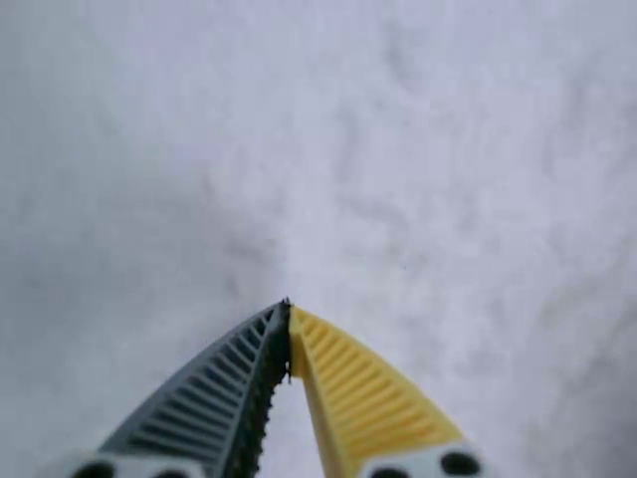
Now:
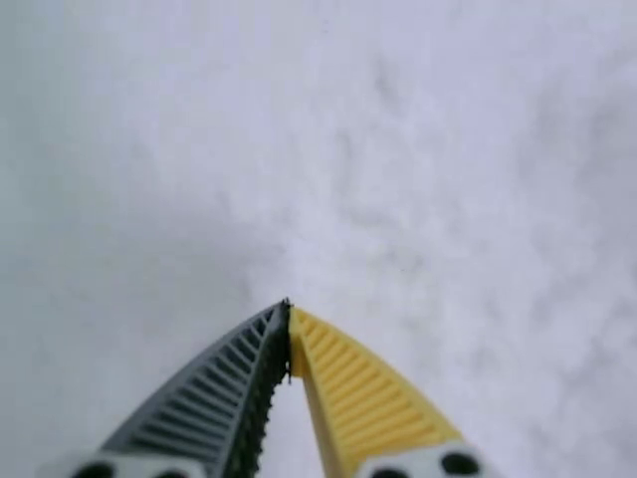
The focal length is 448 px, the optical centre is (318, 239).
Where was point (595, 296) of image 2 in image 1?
[608, 299]
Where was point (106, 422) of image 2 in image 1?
[79, 416]
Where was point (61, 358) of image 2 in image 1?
[26, 349]
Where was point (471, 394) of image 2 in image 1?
[469, 395]
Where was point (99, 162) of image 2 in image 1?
[58, 135]
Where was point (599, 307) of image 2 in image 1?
[611, 310]
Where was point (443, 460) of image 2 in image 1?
on the gripper
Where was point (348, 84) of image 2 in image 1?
[353, 52]
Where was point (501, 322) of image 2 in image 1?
[506, 323]
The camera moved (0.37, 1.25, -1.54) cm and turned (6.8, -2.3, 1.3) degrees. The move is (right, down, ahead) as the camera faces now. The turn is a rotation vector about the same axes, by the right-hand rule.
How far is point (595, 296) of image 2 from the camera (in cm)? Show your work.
Same point in image 1: (608, 299)
Lens distortion: small
Corrected for the turn = (608, 299) rotated by (-6.8, 2.3, -1.3) degrees = (643, 350)
Parallax in y = 350 - 296 = 54 px
Pixels from centre = 350 - 239 = 111 px
Depth = (focal length * move down - pixels from centre * move ahead) / parallax = (448 * 1.25 - 111 * (-1.54)) / 54 = (560 - (-170.94)) / 54 = 730.94 / 54 = 13.5 cm
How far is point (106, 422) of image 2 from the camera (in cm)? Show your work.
Same point in image 1: (79, 416)
Lens distortion: small
Corrected for the turn = (79, 416) rotated by (-6.8, 2.3, -1.3) degrees = (94, 482)
Parallax in y = 482 - 422 = 60 px
Pixels from centre = 482 - 239 = 243 px
Depth = (focal length * move down - pixels from centre * move ahead) / parallax = (448 * 1.25 - 243 * (-1.54)) / 60 = (560 - (-374.22)) / 60 = 934.22 / 60 = 15.6 cm
